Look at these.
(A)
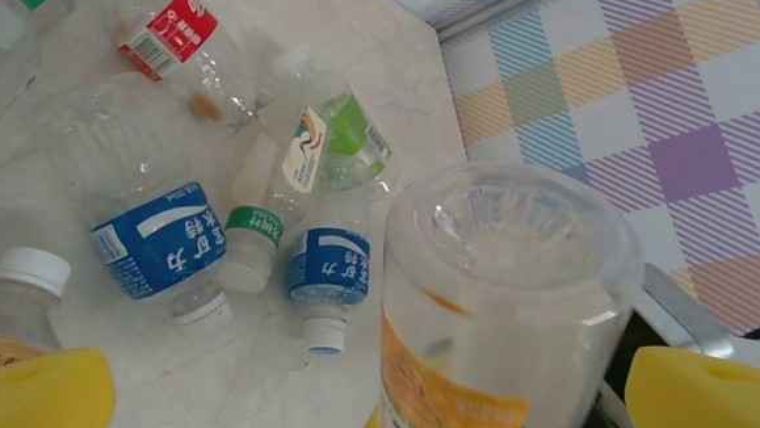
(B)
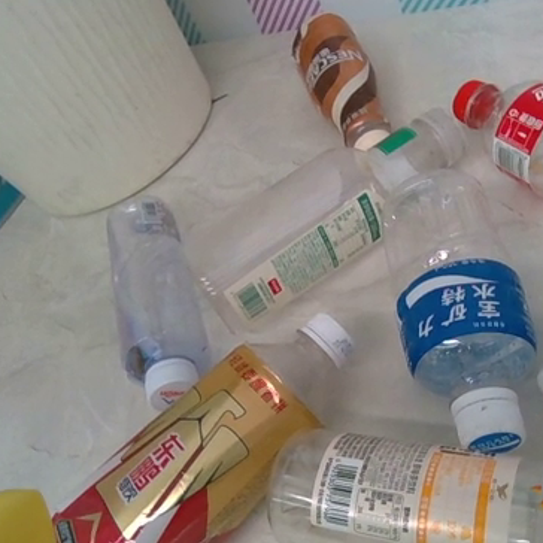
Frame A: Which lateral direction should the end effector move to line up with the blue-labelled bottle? left
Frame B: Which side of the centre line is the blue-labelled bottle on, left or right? right
